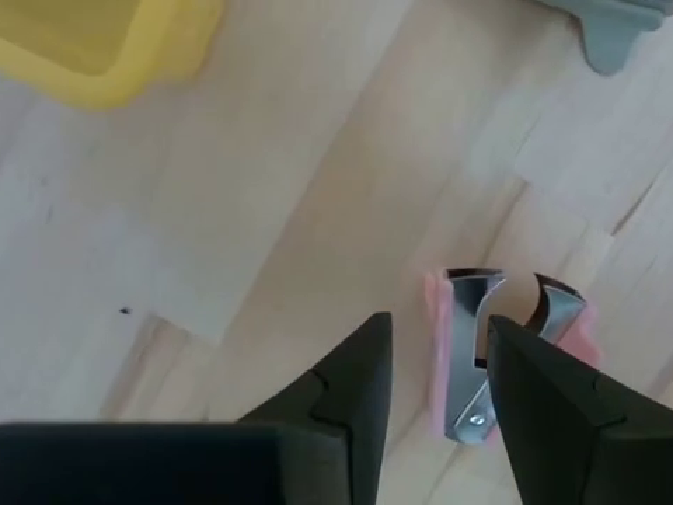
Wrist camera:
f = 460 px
Query: Say whether I should move up or down, in my camera's view, to point at the staple remover at (x=463, y=344).
Result: Down, as the camera sees it.
Query: So how far away from us is the staple remover at (x=463, y=344) in this picture? Roughly is fine.
Result: Its depth is about 13 cm.
